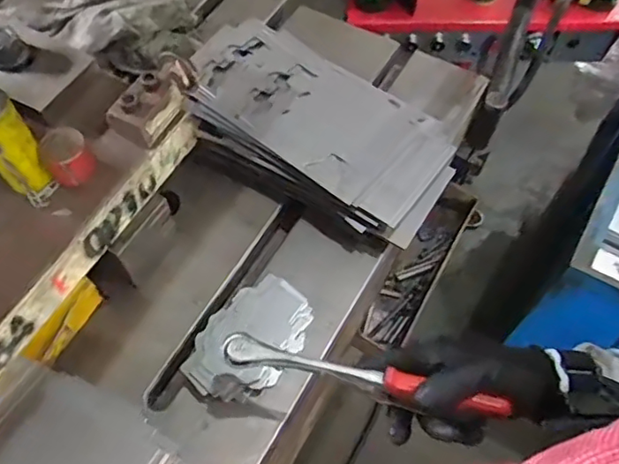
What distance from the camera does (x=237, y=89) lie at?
2.166ft

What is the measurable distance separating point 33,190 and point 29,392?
175mm

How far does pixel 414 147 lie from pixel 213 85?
0.807 ft

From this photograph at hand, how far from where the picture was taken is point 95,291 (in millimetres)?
560

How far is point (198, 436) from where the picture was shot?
526 mm

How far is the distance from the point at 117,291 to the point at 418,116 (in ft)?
1.268

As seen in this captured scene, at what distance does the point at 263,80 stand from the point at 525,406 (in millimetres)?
443

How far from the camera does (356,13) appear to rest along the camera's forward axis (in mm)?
1195

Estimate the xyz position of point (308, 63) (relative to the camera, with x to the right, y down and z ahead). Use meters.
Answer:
(-0.001, -0.200, 0.685)

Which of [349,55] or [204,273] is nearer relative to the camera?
[204,273]

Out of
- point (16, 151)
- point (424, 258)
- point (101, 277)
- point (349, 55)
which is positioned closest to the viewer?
point (16, 151)

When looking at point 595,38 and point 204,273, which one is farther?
point 595,38

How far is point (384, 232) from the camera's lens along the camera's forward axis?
595 millimetres

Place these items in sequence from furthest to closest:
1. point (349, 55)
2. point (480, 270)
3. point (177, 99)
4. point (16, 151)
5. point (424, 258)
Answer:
point (480, 270), point (424, 258), point (349, 55), point (177, 99), point (16, 151)

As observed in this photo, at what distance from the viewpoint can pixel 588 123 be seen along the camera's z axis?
164.9 centimetres

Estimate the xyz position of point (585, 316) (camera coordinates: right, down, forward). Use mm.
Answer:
(483, 148, 1031)

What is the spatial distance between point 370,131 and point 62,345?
0.388 metres

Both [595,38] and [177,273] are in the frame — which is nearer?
[177,273]

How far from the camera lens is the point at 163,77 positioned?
549 mm

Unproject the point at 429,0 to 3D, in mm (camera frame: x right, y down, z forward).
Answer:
(246, -477, 1194)

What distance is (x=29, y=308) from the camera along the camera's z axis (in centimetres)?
47.0

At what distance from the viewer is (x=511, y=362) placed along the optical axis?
1.445 ft

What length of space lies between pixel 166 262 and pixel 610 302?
769 mm
